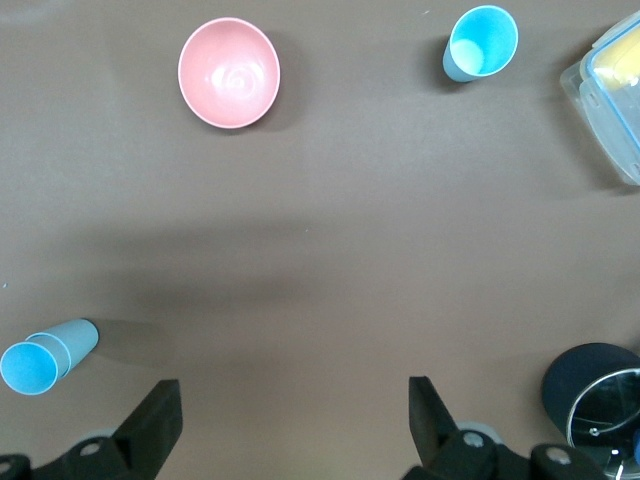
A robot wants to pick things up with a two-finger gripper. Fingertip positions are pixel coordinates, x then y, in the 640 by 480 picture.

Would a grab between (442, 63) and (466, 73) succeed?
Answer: No

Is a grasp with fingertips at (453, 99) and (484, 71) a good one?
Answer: No

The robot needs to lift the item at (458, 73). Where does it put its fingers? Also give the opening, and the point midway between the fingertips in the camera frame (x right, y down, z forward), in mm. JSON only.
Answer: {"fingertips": [[445, 74], [461, 59]], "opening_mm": 26, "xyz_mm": [167, -222, 490]}

